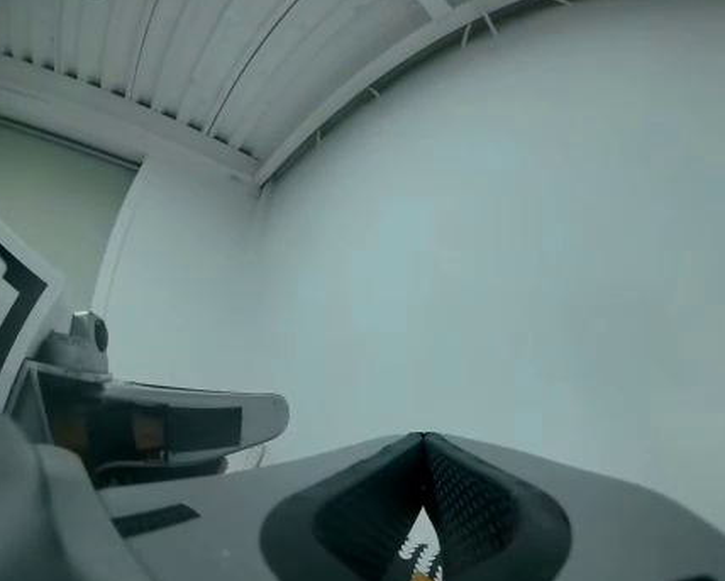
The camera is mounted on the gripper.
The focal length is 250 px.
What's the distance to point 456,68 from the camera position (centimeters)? 95.9 centimeters
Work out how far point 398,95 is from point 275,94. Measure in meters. 0.930 meters
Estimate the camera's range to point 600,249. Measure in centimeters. 41.1 centimeters
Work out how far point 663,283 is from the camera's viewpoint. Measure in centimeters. 29.1 centimeters
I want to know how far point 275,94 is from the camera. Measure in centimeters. 158.0 centimeters
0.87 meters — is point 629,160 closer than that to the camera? yes
